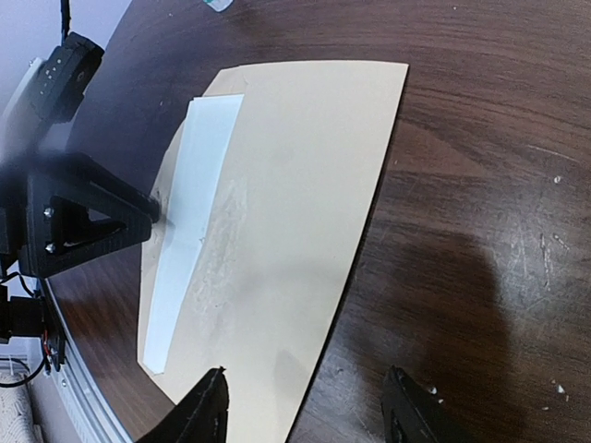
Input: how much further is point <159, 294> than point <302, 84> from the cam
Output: Roughly 0.037 metres.
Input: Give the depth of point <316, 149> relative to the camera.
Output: Roughly 0.145 metres.
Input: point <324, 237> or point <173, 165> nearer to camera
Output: Point <324, 237>.
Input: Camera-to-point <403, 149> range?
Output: Roughly 0.123 metres.
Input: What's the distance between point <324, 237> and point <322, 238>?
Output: Roughly 0.001 metres.
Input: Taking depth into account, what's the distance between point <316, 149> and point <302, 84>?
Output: Roughly 0.042 metres.
